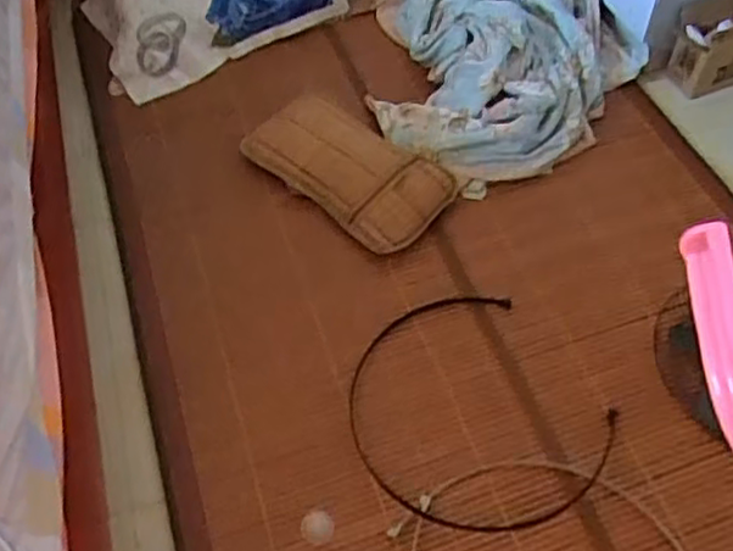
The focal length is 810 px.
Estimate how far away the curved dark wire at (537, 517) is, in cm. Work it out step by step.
Opposite edges: (347, 413), (620, 413)
Actual span ≈ 44.3 cm
Apparent span = 620 − 347 = 273 px
Distance from the camera = focal length × actual span ÷ apparent span = 810 × 44.3 ÷ 273 = 131.4 cm
